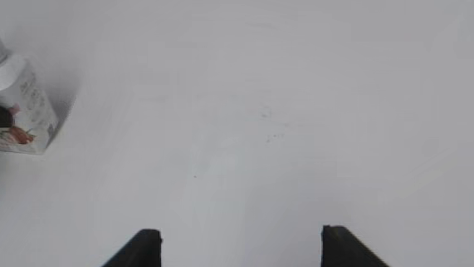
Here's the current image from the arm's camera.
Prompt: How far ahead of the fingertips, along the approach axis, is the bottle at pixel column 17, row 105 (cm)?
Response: 29.2 cm

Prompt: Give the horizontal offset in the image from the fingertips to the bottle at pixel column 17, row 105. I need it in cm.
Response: left: 21.1 cm

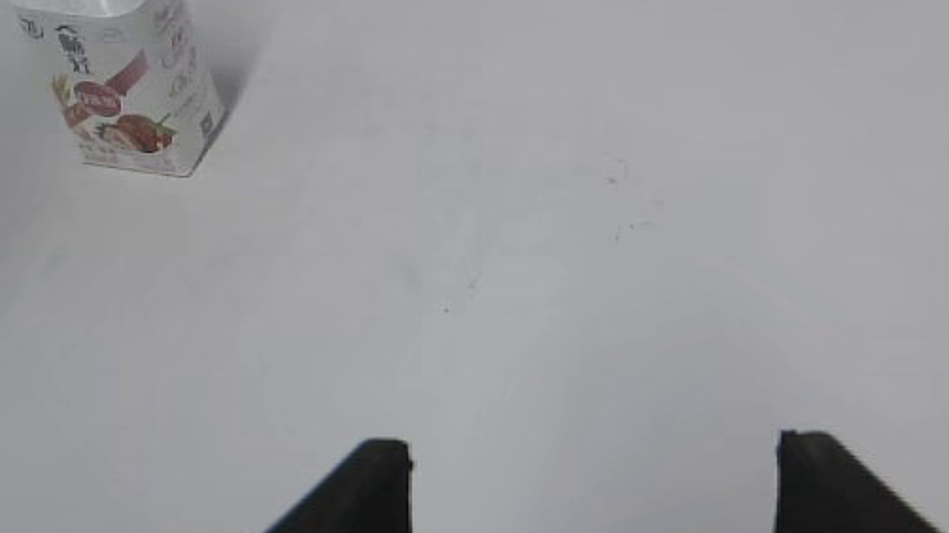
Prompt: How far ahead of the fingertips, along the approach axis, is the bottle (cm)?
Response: 31.5 cm

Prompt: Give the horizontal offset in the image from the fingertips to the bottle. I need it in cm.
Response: left: 20.0 cm

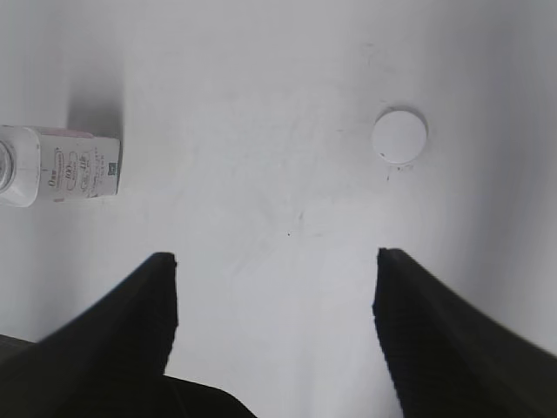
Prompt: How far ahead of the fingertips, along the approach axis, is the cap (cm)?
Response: 20.4 cm

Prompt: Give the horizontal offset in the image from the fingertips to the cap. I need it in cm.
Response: right: 9.5 cm

